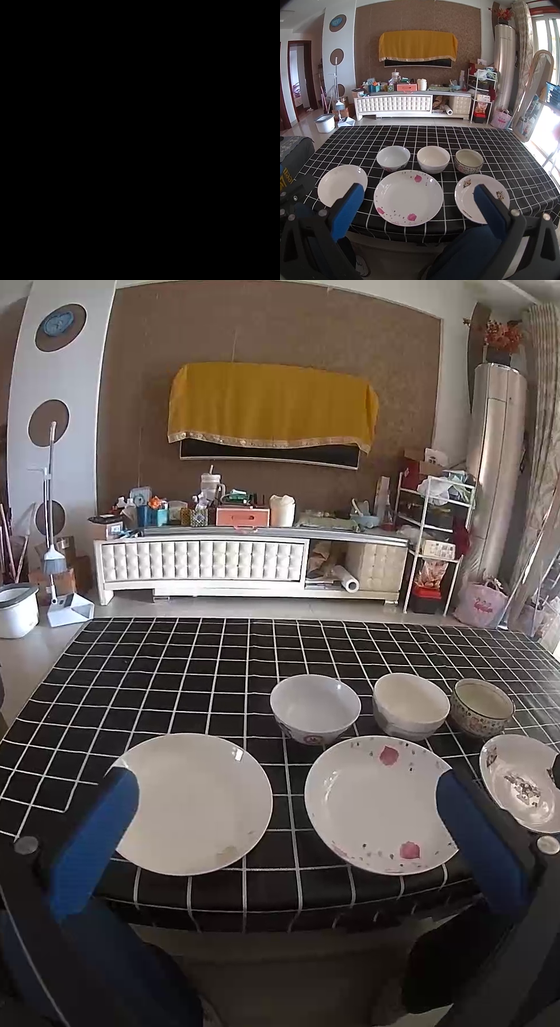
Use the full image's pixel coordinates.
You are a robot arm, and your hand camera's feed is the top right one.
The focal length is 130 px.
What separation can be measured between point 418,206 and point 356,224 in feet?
0.59

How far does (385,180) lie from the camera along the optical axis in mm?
366

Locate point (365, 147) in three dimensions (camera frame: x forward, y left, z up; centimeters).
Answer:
(56.7, 25.0, -3.1)

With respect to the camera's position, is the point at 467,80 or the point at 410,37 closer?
the point at 410,37

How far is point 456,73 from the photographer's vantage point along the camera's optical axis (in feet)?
6.17

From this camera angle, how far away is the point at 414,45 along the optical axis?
62.67 inches

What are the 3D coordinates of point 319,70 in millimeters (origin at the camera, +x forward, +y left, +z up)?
(2309, 2603, 1869)

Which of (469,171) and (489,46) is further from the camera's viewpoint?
(489,46)

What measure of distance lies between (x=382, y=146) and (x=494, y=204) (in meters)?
0.55

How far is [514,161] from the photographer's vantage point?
49.3cm

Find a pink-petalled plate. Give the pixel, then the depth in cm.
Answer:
[405,193], 35.9 cm

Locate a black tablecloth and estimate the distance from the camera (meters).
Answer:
(493, 140), 0.646 meters

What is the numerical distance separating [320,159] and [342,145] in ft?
0.45

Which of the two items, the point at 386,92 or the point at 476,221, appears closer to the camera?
the point at 476,221

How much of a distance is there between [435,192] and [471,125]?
1677 mm

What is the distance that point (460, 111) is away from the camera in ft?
6.27

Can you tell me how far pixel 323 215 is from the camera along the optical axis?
0.06 m

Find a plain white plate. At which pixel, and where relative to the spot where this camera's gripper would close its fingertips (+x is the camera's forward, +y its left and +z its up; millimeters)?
[340, 183], offset (240, 268, -100)

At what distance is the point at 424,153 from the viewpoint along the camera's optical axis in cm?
46.8

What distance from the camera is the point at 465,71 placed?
72.97 inches
